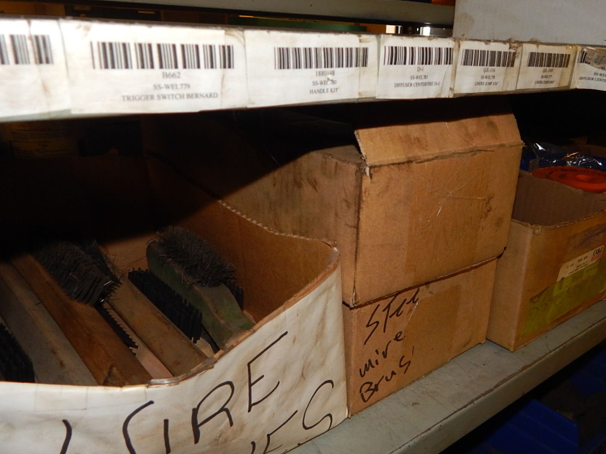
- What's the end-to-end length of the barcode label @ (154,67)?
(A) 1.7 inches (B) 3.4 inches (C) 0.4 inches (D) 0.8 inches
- (B) 3.4 inches
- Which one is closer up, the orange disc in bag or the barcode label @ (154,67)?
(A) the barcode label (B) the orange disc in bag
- (A) the barcode label
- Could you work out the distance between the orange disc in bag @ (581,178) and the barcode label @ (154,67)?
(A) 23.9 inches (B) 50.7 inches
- (A) 23.9 inches
